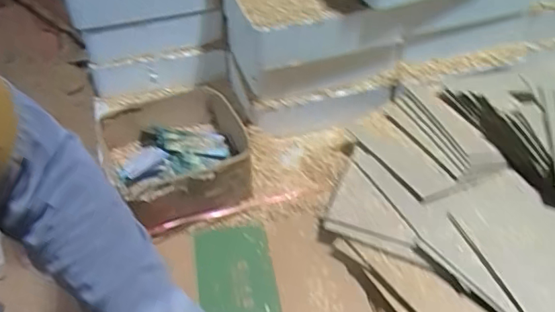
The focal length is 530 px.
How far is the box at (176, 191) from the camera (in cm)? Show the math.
Edges: (106, 174), (246, 131)
Physical size ≈ 20.6 cm
Size in the image = √((246 − 106)² + (174 − 131)²) = 146 px
Distance from the camera = focal length × physical size ÷ size in the image = 530 × 20.6 ÷ 146 = 74.8 cm
